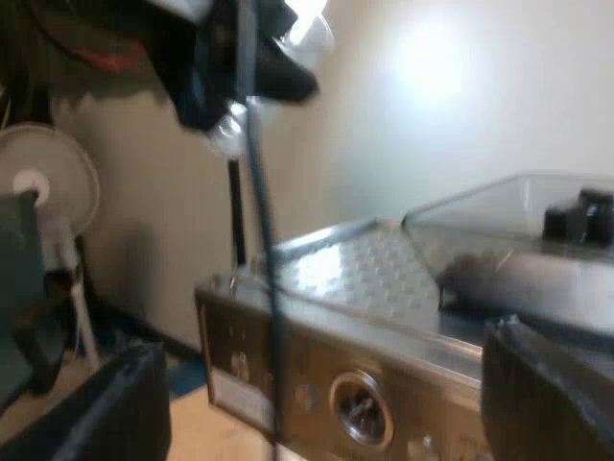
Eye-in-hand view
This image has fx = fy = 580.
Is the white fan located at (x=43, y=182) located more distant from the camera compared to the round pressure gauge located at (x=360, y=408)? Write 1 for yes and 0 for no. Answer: 1
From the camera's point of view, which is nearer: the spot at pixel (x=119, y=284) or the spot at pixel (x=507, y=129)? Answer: The spot at pixel (x=507, y=129).
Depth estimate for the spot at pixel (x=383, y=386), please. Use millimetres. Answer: 299mm.
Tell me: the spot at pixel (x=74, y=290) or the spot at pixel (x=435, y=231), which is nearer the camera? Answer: The spot at pixel (x=435, y=231).
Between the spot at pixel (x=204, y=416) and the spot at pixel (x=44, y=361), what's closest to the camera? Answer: The spot at pixel (x=204, y=416).
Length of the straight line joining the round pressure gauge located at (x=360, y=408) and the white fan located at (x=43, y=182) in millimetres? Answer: 2059mm.
